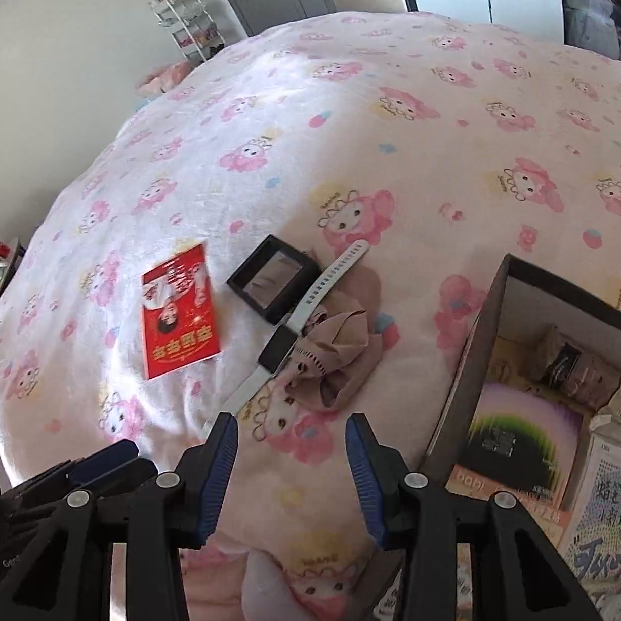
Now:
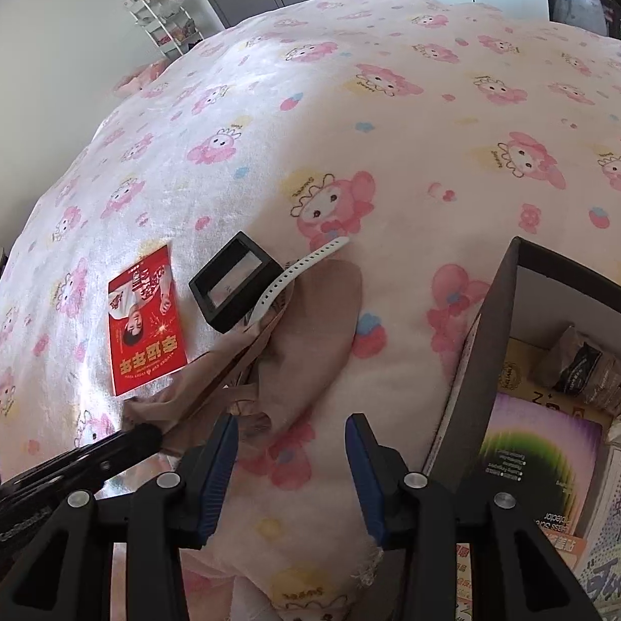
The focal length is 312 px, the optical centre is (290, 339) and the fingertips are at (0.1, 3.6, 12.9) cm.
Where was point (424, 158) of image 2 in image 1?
[438, 180]
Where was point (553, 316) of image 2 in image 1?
[539, 320]
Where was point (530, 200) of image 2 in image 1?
[529, 222]
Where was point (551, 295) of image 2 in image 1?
[538, 303]
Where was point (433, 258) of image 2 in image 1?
[441, 269]
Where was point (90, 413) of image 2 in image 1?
[119, 395]
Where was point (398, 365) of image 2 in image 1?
[408, 358]
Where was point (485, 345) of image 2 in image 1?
[479, 345]
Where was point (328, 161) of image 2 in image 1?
[352, 179]
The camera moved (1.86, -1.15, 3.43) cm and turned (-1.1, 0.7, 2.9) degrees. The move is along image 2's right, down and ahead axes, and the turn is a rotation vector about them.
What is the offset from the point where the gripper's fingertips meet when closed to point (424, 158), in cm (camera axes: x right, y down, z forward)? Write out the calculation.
In image 1: (438, 180)
Lens distortion: too large to triangulate
Depth ~ 23.3 cm
Right of the camera ~ 12.4 cm
Down from the camera ~ -16.8 cm
Offset = (right, down, depth) - fingertips = (12.4, -16.8, 23.3) - (0.1, 3.6, 12.9) = (12.3, -20.4, 10.4) cm
Would the fingertips close on that exact spot? no
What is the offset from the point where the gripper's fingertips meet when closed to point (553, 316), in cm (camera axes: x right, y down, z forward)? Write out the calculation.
In image 1: (539, 320)
Lens distortion: large, but it mostly cancels out here
With the camera's turn undone = (539, 320) rotated by (1.1, -0.7, -2.9) degrees = (532, 302)
Disparity in x = 532 - 553 = -21 px
Pixels from centre = 532 - 290 = 242 px
Depth = (focal length * move right - pixels from centre * move ahead) / disparity = (312 * 1.86 - 242 * 3.43) / (-21) = (580.32 - 830.06) / (-21) = -249.74 / (-21) = 11.9 cm
Right of the camera ~ 13.7 cm
Down from the camera ~ -1.2 cm
Offset = (right, down, depth) - fingertips = (13.7, -1.2, 11.9) - (0.1, 3.6, 12.9) = (13.6, -4.8, -1.0) cm
Would the fingertips close on that exact spot? no
